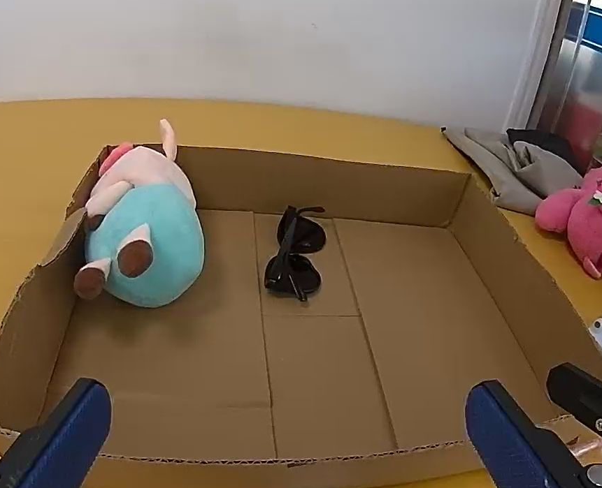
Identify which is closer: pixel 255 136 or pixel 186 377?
pixel 186 377

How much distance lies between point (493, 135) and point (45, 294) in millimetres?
955

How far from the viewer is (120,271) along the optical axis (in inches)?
11.72

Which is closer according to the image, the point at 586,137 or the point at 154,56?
the point at 154,56

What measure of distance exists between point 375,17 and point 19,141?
2.505ft

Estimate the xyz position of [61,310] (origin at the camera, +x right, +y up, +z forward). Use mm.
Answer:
(-192, -53, 303)

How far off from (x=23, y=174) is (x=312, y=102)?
0.64 metres

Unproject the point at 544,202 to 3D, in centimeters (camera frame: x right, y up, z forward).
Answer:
(40.2, 7.0, 62.5)

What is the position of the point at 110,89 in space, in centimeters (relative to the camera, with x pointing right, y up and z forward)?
(-42.0, 34.6, 84.1)

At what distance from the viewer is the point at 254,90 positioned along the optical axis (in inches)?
35.71

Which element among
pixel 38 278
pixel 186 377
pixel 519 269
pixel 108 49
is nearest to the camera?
pixel 38 278

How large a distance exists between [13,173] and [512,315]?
2.247ft

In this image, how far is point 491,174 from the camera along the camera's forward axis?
2.331 ft

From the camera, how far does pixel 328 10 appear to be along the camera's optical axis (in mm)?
824

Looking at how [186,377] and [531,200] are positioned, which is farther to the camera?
[531,200]

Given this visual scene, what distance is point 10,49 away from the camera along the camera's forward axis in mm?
727

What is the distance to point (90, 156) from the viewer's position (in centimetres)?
59.8

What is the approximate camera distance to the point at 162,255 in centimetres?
30.8

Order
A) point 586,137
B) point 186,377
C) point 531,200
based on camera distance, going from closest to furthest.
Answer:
point 186,377
point 531,200
point 586,137

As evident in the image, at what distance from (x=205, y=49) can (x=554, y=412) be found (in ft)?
2.89

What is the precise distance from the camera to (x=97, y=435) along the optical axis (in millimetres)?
93

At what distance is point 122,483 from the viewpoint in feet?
0.67

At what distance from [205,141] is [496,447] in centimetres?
68.2
